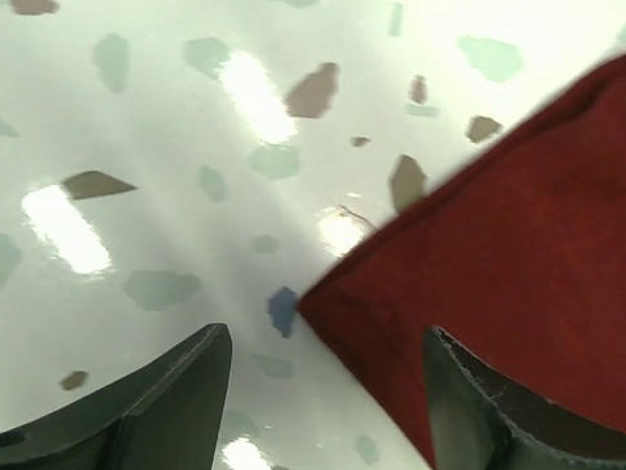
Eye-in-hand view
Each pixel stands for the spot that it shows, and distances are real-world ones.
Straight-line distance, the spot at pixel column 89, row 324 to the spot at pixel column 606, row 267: 17.2 centimetres.
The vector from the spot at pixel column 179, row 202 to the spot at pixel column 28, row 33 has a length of 5.9 centimetres.
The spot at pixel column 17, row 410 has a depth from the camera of 14.9 centimetres.
